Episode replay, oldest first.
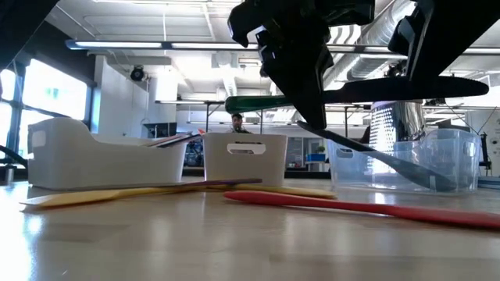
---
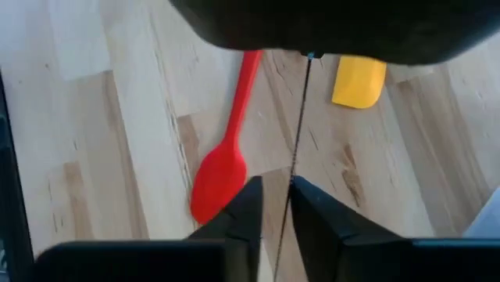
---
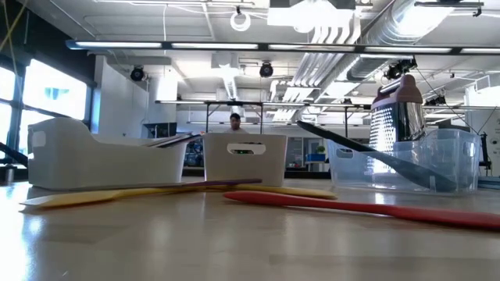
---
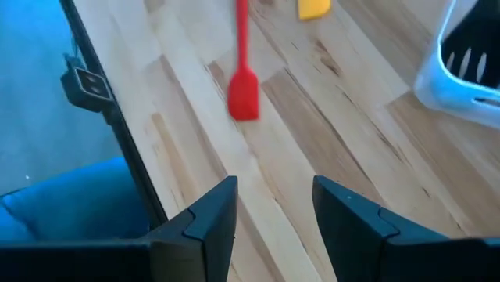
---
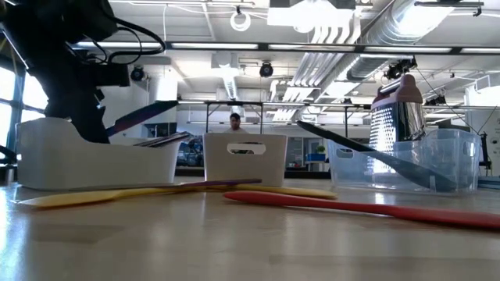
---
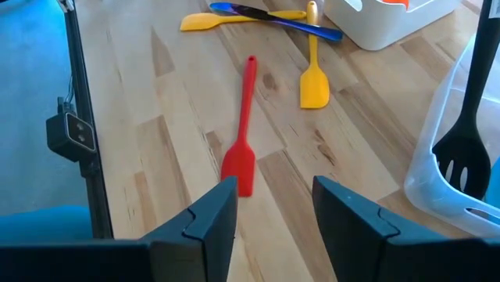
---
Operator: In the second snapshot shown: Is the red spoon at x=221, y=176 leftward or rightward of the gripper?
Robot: left
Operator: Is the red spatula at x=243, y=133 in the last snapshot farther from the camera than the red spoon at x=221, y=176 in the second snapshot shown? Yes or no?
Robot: yes
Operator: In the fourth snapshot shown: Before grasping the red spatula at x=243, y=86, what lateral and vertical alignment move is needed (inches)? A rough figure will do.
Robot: 1 inch to the left / 0 inches up
